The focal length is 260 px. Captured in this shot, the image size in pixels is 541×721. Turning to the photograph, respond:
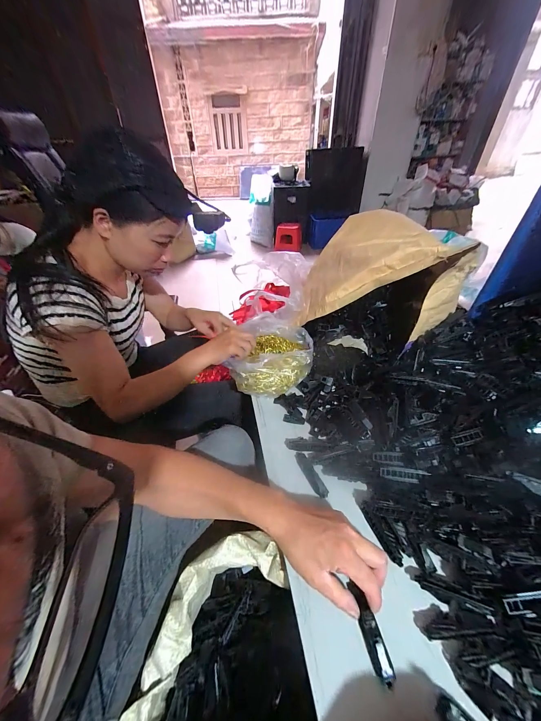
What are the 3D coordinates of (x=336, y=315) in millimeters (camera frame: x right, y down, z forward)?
(171, -117, 668)

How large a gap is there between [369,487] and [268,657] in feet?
0.97

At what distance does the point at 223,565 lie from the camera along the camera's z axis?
0.39 m

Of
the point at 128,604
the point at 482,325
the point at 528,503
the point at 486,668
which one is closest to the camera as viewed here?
the point at 486,668

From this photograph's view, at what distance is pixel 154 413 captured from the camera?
0.71m

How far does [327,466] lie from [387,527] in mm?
116

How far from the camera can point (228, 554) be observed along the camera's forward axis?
0.40 m

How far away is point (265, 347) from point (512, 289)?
547mm

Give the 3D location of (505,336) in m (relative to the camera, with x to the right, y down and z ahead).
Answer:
(0.466, -0.048, 0.511)

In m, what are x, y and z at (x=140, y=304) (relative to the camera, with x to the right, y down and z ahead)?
(-0.353, -0.154, 0.702)

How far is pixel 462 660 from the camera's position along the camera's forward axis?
275 millimetres

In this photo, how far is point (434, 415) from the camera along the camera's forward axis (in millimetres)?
459

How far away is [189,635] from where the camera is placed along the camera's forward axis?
381 millimetres

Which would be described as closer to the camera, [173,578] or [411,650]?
[411,650]

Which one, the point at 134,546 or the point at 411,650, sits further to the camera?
the point at 134,546

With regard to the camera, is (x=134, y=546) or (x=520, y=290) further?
(x=520, y=290)

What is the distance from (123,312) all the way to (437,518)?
720mm

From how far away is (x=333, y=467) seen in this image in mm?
440

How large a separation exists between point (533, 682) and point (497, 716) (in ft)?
0.16

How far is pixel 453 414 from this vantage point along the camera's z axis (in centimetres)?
44.1

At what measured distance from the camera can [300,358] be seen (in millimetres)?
540

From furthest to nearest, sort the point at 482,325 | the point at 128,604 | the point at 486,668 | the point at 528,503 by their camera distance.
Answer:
the point at 482,325 → the point at 128,604 → the point at 528,503 → the point at 486,668

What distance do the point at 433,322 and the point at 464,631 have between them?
49.0 cm
